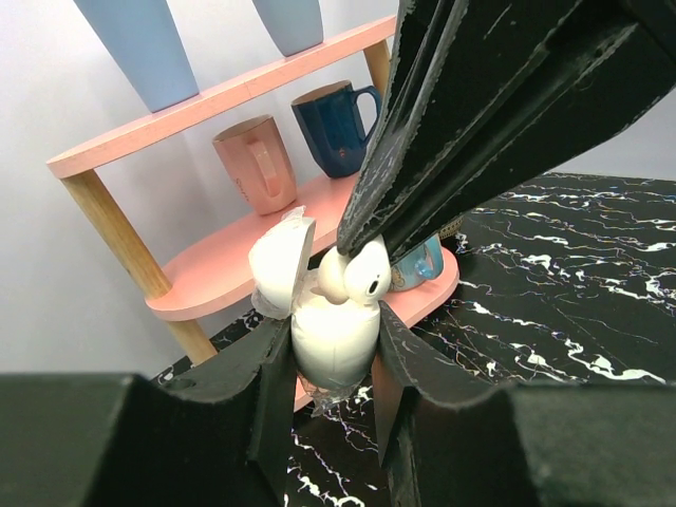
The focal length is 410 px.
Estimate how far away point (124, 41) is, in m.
0.412
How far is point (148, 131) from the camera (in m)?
0.330
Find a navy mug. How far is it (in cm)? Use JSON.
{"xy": [327, 111], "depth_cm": 51.2}
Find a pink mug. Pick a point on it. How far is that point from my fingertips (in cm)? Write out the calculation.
Where the fingertips would meet: at (334, 310), depth: about 14.9 cm
Pink mug: at (249, 148), depth: about 47.7 cm
Ahead = object depth - fingertip depth = 47.7 - 14.9 = 32.8 cm
Right of the fingertips: about -10.2 cm
Down from the fingertips: about -14.6 cm
Straight-line distance = sqrt(ahead^2 + right^2 + down^2) = sqrt(32.8^2 + (-10.2)^2 + (-14.6)^2) = 37.3 cm
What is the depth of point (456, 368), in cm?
8.4
